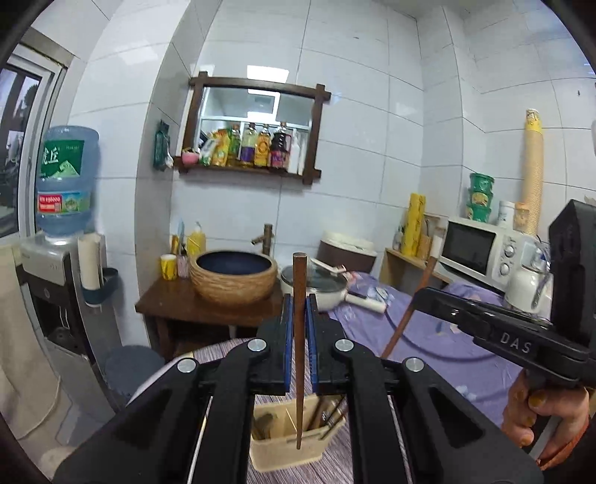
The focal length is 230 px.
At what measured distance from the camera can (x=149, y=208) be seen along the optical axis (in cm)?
82.3

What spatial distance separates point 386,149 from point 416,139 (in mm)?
273

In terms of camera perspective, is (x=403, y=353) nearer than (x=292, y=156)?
Yes

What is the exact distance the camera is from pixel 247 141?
102.5cm

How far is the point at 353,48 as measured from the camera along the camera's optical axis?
3.453 ft

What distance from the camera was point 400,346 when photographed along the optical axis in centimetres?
76.3

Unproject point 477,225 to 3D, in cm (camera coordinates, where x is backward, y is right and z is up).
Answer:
(-79.2, 79.7, 6.8)

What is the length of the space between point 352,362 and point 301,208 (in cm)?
118.3

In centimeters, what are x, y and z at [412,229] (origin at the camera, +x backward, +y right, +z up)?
(-119.1, 65.2, 6.1)

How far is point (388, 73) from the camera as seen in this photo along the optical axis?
113.0 centimetres

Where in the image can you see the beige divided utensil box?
(290, 439)

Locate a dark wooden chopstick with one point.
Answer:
[298, 335]

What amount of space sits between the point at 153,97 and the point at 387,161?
1.276 m

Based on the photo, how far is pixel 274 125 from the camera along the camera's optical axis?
1.085 metres

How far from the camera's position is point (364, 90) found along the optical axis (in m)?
1.135

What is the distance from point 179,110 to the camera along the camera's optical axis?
0.929 m

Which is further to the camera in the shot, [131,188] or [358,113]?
[358,113]

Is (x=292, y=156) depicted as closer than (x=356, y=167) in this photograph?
Yes

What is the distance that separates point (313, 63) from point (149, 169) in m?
1.058
